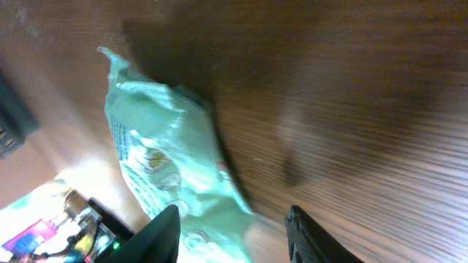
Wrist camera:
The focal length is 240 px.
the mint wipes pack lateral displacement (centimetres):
left 3.0
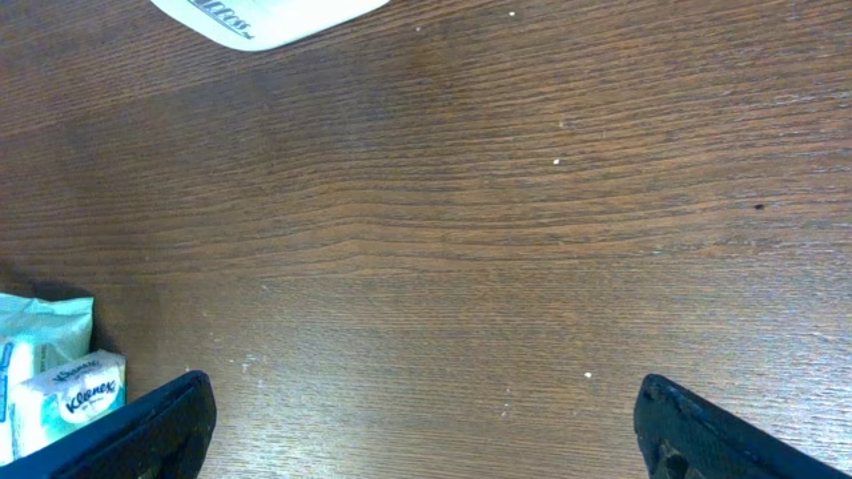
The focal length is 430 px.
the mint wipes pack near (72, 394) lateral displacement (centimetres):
left 19.9
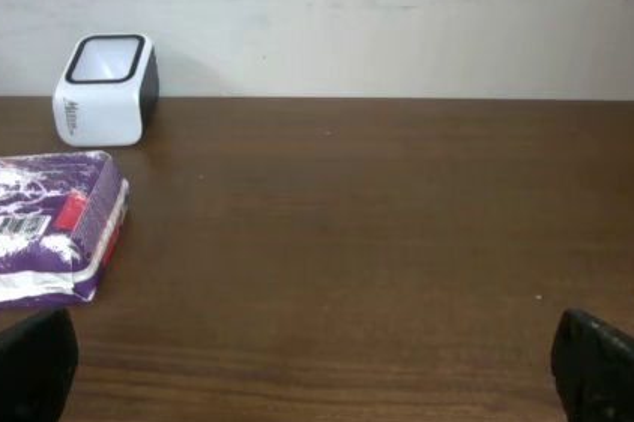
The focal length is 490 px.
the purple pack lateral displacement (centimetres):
left 19.1
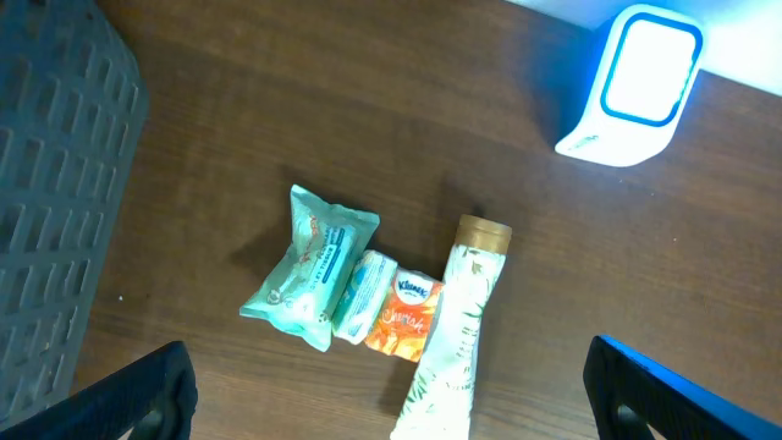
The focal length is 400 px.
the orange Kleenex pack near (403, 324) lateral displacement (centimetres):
right 1.0
